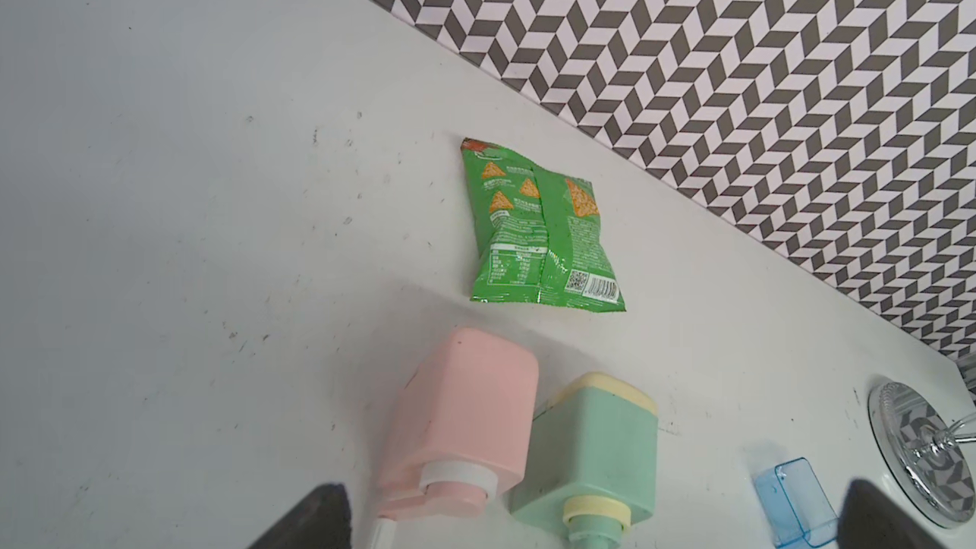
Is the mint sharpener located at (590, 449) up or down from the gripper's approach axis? down
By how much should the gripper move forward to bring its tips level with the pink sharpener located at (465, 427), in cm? 10.6 cm
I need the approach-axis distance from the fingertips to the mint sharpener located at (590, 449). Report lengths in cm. 12.4 cm
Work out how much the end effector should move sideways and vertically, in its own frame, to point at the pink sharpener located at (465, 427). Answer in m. left 0.046 m and down 0.107 m
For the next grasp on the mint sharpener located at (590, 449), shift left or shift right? right
